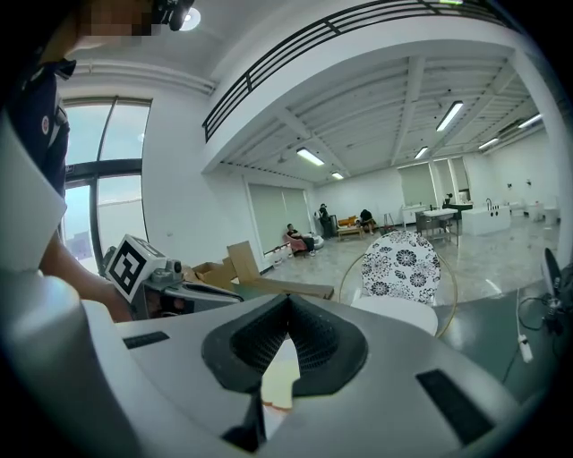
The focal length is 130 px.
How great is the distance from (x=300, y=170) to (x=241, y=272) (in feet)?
11.67

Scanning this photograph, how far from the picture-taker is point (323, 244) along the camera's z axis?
15.516 ft

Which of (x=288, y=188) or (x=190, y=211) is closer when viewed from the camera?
(x=190, y=211)

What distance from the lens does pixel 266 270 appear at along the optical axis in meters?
3.51

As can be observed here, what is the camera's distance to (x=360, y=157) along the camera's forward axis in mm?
3814

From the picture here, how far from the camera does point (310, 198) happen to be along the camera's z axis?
561.9cm

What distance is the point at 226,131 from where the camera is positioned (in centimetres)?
177.3

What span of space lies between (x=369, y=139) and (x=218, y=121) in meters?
3.52

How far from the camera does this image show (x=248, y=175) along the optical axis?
3.40 m

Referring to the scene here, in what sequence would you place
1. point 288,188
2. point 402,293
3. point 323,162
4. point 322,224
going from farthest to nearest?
point 322,224 > point 288,188 > point 323,162 > point 402,293

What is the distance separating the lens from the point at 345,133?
2478 mm

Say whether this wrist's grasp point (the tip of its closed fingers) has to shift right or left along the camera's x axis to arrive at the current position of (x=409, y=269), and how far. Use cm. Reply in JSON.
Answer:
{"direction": "right", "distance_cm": 59.2}

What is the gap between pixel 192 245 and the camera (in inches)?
87.39

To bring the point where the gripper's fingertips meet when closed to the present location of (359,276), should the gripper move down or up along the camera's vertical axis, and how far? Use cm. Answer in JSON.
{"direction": "down", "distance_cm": 80.4}

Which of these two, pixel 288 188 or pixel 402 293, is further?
pixel 288 188

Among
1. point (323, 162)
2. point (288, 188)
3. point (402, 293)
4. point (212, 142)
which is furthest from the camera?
point (288, 188)

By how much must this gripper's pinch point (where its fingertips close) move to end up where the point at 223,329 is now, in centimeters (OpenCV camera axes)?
(-2.3, -0.7, -5.7)

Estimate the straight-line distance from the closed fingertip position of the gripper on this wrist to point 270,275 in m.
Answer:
3.32

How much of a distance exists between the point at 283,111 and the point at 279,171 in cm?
250.6

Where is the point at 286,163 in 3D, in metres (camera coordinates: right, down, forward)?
(-0.039, -1.846, 3.590)

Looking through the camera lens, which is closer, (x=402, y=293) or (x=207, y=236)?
(x=402, y=293)

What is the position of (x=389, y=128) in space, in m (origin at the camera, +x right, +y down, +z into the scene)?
(2.272, -2.272, 2.215)

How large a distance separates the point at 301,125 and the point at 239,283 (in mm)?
3200

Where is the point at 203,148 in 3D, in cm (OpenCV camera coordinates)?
(-182.5, -174.5, 239.1)

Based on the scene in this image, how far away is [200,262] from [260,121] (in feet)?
8.45

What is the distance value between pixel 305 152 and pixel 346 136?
3.812 ft

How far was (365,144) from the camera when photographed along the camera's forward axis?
298.7 centimetres
